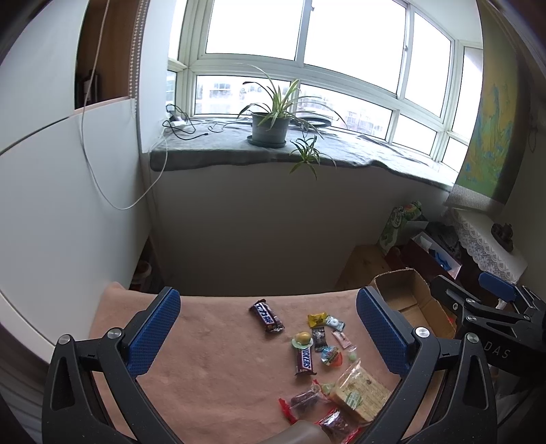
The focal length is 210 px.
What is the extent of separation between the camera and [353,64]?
111.5 centimetres

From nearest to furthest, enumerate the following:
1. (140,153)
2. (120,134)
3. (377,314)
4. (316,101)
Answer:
1. (377,314)
2. (120,134)
3. (140,153)
4. (316,101)

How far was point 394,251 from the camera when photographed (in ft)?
2.963

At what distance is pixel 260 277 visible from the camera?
105.9cm

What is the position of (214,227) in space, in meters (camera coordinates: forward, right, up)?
(0.827, -0.218, -0.003)

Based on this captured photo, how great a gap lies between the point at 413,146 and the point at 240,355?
2.146 metres

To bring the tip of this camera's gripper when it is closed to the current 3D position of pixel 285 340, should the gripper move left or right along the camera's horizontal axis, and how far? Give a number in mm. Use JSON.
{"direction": "right", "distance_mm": 34}

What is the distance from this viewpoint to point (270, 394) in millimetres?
279

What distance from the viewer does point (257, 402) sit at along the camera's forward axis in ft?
0.866

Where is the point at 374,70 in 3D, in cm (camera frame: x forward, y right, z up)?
(114.0, 82.3, 122.3)

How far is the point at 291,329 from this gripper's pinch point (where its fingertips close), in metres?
0.319

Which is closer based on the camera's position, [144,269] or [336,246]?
[144,269]

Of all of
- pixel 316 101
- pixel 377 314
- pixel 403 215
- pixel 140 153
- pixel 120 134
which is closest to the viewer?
pixel 377 314

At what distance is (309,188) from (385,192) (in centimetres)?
39.1

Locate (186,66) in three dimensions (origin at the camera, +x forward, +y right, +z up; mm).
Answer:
(938, -511, 994)

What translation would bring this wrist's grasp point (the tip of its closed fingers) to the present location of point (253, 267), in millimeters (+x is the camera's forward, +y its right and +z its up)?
(872, -73, -158)

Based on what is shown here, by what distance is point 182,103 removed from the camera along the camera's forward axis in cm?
110.2

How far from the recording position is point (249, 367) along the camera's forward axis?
12.51 inches

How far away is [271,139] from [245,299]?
54.9 cm

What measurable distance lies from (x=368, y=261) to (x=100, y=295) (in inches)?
42.49

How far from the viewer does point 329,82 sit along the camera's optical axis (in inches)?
45.98

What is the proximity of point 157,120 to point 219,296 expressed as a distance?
3.074 ft

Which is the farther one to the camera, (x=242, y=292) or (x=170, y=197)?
(x=242, y=292)

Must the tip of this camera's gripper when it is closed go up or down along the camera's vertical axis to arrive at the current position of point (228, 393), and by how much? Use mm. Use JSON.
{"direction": "down", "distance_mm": 248}

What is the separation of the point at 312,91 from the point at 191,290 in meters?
1.508

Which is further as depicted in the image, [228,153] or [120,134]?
[228,153]

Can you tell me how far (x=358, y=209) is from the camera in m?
0.891
